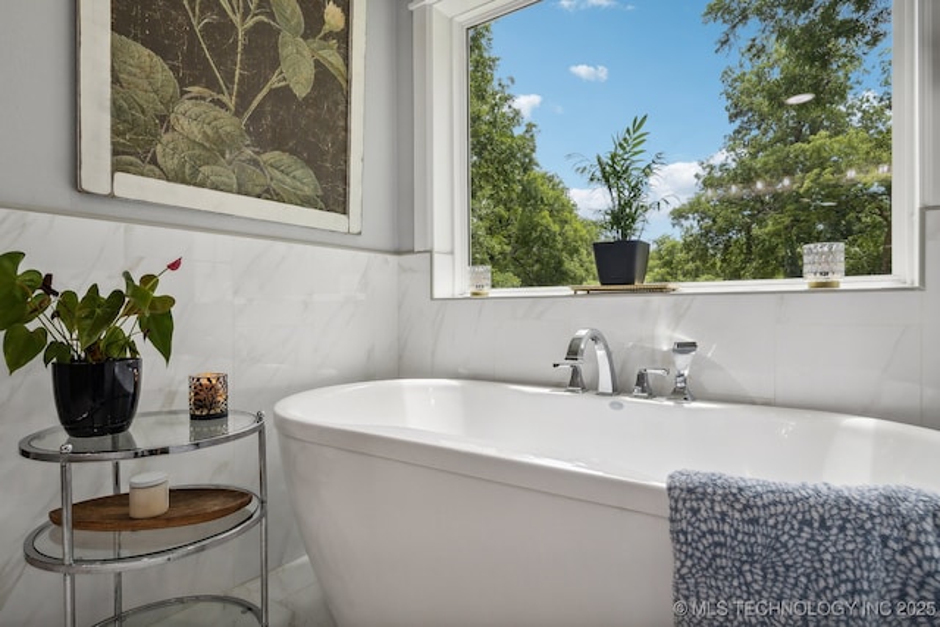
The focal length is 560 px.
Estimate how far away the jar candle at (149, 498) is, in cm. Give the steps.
Endpoints: (149, 471), (149, 518)
Real span ≈ 10.0 cm
Apparent span = 518 - 471 = 47 px
Depth = focal length · real span / apparent span = 560 · 10.0 / 47 = 119.1 cm
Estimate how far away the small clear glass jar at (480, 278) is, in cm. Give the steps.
Endpoints: (480, 264), (480, 296)
Real span ≈ 12.9 cm
Apparent span = 296 - 264 = 32 px
Depth = focal length · real span / apparent span = 560 · 12.9 / 32 = 225.8 cm
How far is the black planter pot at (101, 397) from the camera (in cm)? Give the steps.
Endpoints: (53, 394), (139, 394)
Real span ≈ 17.2 cm
Apparent span = 139 - 53 = 86 px
Depth = focal length · real span / apparent span = 560 · 17.2 / 86 = 112.0 cm
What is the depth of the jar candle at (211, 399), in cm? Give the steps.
Endpoints: (208, 372), (208, 420)
Real span ≈ 11.4 cm
Apparent span = 420 - 372 = 48 px
Depth = focal length · real span / apparent span = 560 · 11.4 / 48 = 133.0 cm
